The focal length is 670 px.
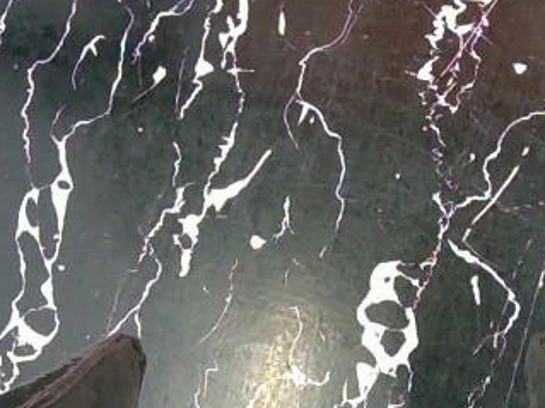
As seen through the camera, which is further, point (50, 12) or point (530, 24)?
point (50, 12)

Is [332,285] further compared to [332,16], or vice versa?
[332,16]

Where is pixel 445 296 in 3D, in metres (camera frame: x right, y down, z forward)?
(0.067, 0.035, 0.251)

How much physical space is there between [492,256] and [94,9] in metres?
0.215

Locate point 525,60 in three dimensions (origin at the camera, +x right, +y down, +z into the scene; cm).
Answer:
(10.0, -5.6, 26.0)

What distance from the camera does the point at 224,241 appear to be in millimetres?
285

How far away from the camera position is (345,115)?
0.916 feet

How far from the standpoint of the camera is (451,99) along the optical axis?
0.874 feet

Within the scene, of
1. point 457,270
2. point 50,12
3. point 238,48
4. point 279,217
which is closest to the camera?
point 457,270

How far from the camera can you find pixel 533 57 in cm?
26.0

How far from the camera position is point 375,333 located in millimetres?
256

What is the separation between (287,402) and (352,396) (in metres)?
0.027

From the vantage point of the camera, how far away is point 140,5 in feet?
1.057

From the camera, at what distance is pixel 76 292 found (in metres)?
0.302

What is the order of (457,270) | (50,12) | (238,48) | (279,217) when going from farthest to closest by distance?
(50,12), (238,48), (279,217), (457,270)

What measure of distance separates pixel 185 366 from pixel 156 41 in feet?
0.477

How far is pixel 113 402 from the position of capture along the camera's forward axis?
0.430ft

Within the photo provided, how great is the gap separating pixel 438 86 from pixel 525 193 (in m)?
0.056

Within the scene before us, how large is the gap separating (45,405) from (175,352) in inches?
7.10

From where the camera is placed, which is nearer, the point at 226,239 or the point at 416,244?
the point at 416,244

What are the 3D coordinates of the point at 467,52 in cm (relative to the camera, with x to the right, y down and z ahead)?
(7.8, -6.1, 26.9)

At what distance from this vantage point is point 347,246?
0.267m

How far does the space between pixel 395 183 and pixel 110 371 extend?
0.163 m
